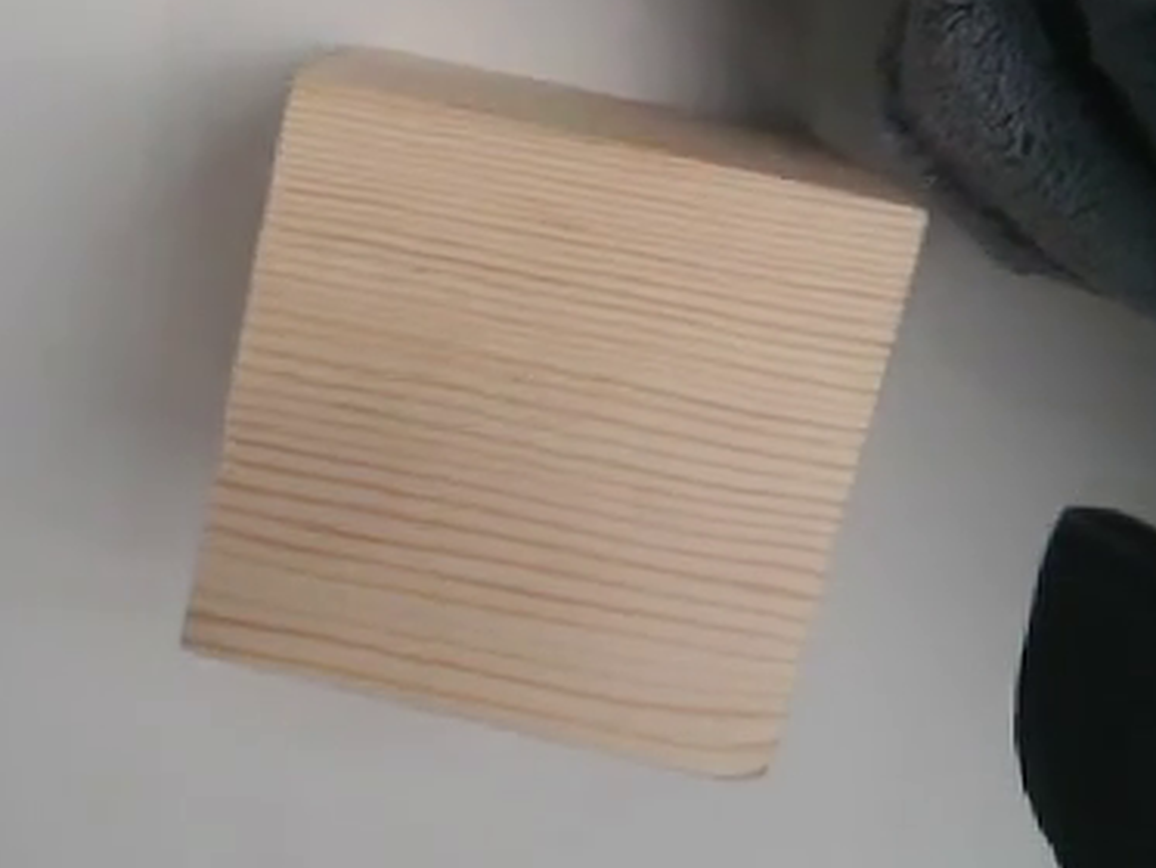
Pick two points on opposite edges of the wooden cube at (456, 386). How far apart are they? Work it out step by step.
Real span: about 7.7 cm
Opposite edges: (242, 334), (850, 483)
Span in the image = sqrt((850 - 242)^2 + (483 - 334)^2) = 626 px
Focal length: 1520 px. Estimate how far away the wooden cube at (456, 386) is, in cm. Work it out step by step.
Distance = focal length * real span / span in the image = 1520 * 7.7 / 626 = 18.7 cm
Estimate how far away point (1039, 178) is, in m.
0.202
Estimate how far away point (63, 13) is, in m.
0.269
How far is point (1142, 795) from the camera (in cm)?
10.5
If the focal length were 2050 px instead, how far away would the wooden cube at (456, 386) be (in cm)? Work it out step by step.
Distance = focal length * real span / span in the image = 2050 * 7.7 / 626 = 25.2 cm
